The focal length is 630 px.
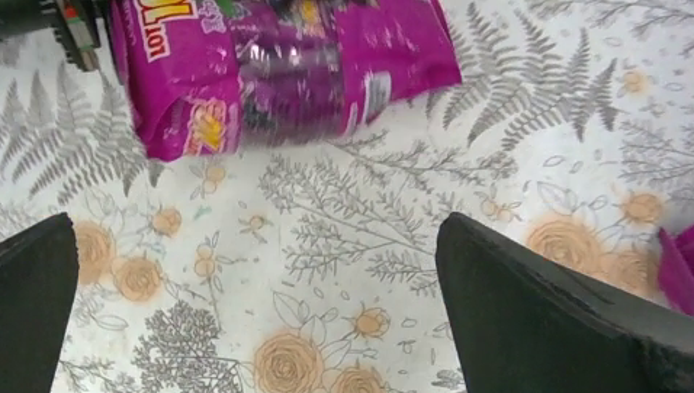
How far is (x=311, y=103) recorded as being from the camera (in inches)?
11.78

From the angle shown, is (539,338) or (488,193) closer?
(539,338)

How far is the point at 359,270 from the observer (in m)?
0.383

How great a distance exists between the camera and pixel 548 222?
15.38 inches

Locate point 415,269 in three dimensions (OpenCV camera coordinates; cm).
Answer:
(3.9, 4.2, 38.3)

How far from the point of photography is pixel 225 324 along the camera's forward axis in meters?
0.374

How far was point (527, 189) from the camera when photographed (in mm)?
396

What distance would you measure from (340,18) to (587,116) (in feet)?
0.627

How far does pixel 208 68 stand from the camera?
0.277 metres

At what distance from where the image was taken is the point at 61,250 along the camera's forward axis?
0.131m

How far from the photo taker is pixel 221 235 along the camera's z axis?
0.387 metres

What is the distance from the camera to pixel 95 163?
0.399 m

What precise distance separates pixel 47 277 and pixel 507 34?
36.4cm

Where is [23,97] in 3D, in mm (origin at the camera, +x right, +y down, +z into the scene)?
(-227, -69, 411)

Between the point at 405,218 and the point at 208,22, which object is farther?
the point at 405,218

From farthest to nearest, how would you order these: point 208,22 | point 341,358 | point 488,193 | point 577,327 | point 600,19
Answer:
point 600,19 → point 488,193 → point 341,358 → point 208,22 → point 577,327

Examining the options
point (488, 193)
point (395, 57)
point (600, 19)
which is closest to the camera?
point (395, 57)

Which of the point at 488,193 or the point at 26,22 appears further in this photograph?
the point at 488,193

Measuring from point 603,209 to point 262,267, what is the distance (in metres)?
0.204

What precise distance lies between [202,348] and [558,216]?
22.4 cm

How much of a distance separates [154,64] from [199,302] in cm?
16.0

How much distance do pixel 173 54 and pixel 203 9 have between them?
0.027 metres

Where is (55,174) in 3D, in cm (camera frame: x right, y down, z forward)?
(-19.4, -1.4, 39.6)
